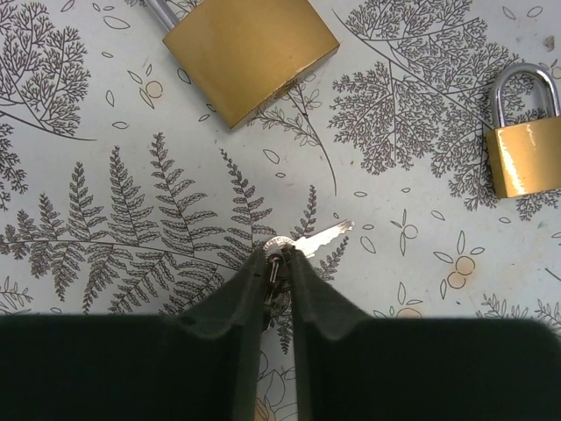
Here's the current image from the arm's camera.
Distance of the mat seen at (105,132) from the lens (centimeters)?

14.9 centimeters

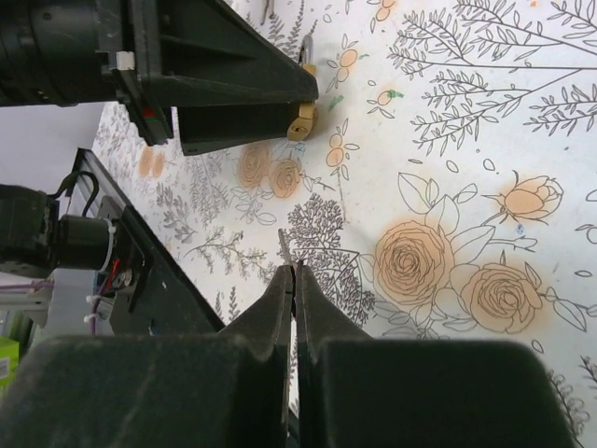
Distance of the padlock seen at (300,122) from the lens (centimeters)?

20.0 centimeters

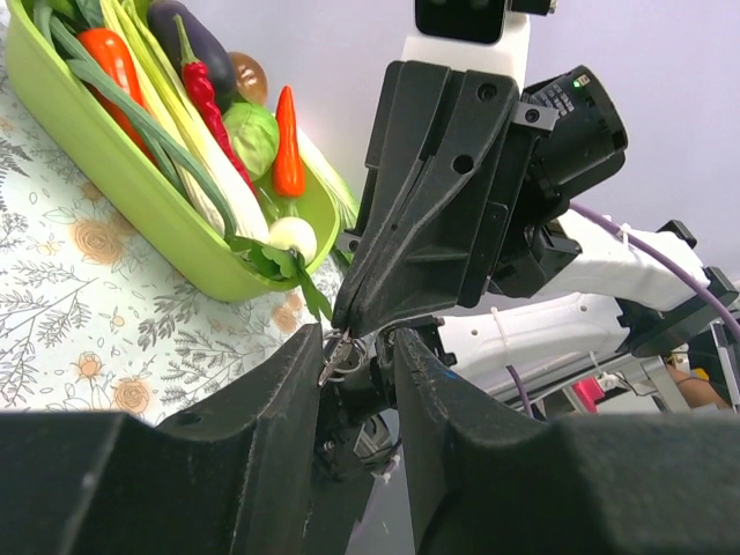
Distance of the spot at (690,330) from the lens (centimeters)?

44.7 centimeters

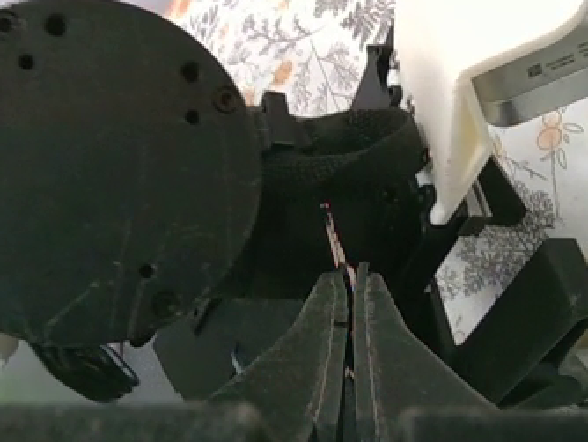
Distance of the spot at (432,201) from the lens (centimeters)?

18.0 centimeters

